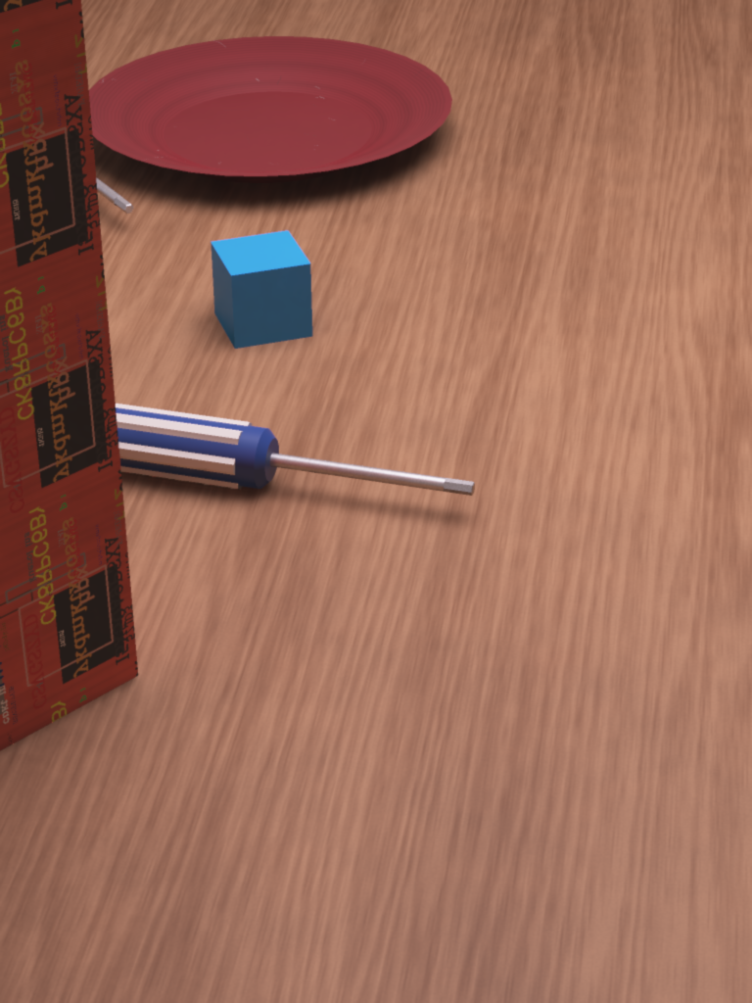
- greater camera distance (point (257, 143), the screwdriver @ (233, 453)): Point (257, 143).
- depth of the block @ (261, 289): 83.7 cm.
- larger camera distance the plate @ (267, 107) or point (653, 965): The plate @ (267, 107).
- distance between the plate @ (267, 107) and the screwdriver @ (233, 453): 34.9 cm.
- estimated depth of point (137, 514): 74.5 cm.
